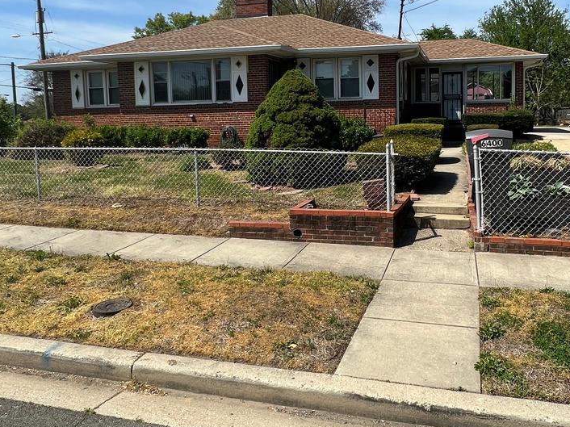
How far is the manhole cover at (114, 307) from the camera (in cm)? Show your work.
Opposite edges: (90, 311), (132, 304)
Actual size ≈ 37.1 cm
Apparent size = sqrt((132 - 90)^2 + (311 - 304)^2) = 43 px
Focal length ≈ 560 px
Depth = focal length * actual size / apparent size = 560 * 37.1 / 43 = 483.2 cm
